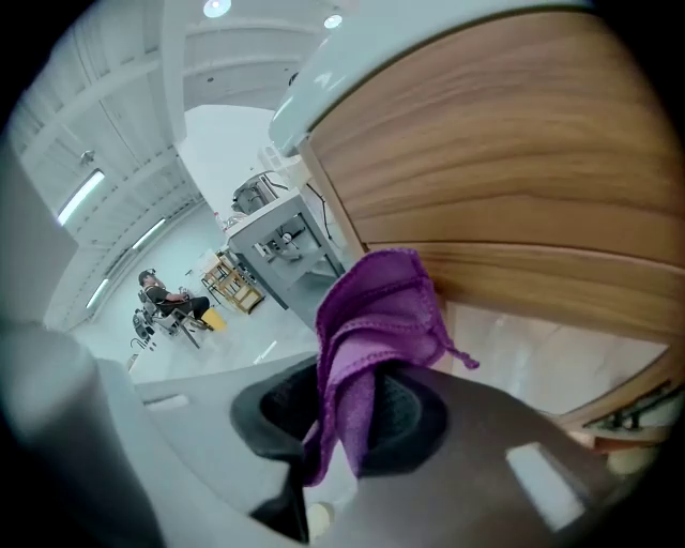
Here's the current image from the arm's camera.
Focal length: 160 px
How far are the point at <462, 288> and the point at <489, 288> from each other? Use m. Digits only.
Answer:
0.037
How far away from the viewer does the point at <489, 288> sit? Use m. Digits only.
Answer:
0.165
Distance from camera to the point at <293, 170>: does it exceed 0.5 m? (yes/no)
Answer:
yes
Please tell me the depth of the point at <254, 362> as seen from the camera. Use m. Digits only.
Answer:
1.189
